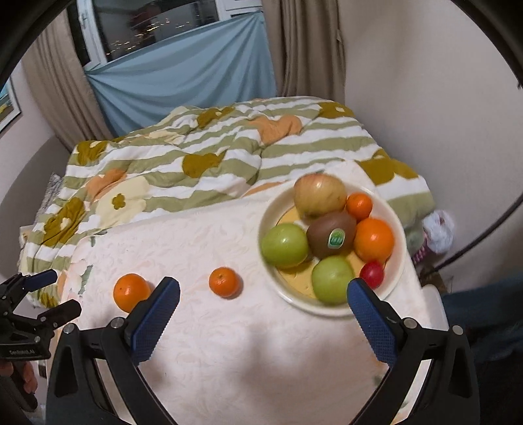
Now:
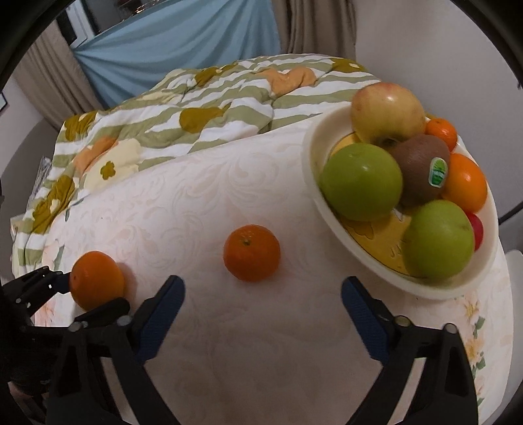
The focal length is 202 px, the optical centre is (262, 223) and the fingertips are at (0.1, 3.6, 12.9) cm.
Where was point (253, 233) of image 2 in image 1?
[225, 272]
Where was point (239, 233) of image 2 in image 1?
[218, 271]
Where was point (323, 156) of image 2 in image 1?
[272, 224]
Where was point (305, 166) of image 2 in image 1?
[258, 233]
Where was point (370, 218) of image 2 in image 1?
[289, 266]
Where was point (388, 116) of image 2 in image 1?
[310, 202]
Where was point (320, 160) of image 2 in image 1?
[269, 228]
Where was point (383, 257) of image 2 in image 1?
[299, 289]
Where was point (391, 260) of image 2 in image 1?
[305, 290]
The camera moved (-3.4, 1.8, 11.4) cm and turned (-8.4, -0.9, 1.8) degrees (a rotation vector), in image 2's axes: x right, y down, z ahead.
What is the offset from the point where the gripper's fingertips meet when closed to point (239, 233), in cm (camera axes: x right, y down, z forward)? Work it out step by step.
Same point in image 1: (218, 271)
Lens distortion: too large to triangulate
Depth ≈ 12.3 cm
Right of the camera = (x - centre x) * depth / focal length = (239 - 262) * 12.3 / 202 = -1.4 cm
Down from the camera = (y - centre y) * depth / focal length = (233 - 223) * 12.3 / 202 = 0.6 cm
Offset = (right, down, depth) - fingertips = (-1.4, 0.6, 12.3) - (0.1, 3.6, 12.9) = (-1.5, -3.0, -0.6) cm
Would closing now pinch that exact spot? no
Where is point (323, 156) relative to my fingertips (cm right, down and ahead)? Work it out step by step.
Same point in image 1: (272, 224)
Lens distortion: too large to triangulate
Depth ≈ 16.0 cm
Right of the camera ≈ 5.3 cm
Down from the camera ≈ -5.8 cm
Offset = (right, down, depth) - fingertips = (5.3, -5.8, 16.0) - (0.1, 3.6, 12.9) = (5.2, -9.4, 3.1) cm
Would closing now pinch that exact spot? no
